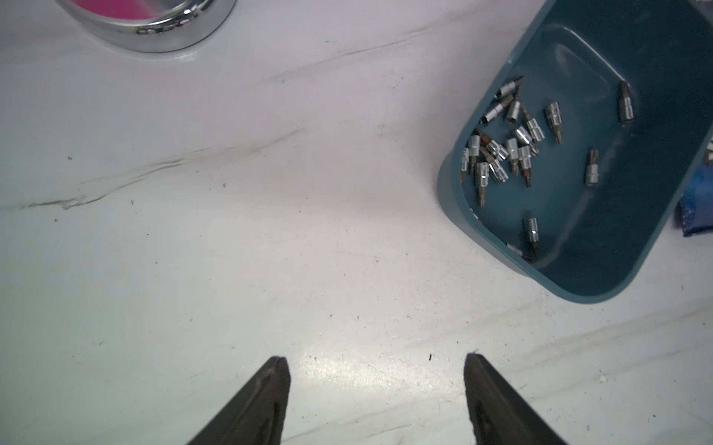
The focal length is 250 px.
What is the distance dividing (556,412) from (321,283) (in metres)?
0.262

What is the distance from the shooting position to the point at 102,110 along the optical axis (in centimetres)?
19.9

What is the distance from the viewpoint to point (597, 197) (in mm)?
245

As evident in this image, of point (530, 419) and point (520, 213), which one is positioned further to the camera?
point (520, 213)

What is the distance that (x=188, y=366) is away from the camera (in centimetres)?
20.5

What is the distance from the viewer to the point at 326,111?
0.728ft

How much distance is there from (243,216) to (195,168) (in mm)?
53

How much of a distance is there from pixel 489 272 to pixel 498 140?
0.119 m

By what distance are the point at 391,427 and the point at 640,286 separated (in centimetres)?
28.8

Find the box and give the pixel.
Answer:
(447, 192)

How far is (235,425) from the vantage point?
6.2 centimetres

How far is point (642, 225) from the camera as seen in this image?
193 mm

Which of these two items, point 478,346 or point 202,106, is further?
point 478,346

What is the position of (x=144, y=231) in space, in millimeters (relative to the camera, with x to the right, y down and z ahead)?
(-179, 7, 202)

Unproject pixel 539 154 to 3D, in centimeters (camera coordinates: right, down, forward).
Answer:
(17.2, -6.3, 24.6)

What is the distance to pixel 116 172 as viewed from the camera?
200mm

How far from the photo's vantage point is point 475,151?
22.8 cm

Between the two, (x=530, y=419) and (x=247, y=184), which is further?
(x=247, y=184)
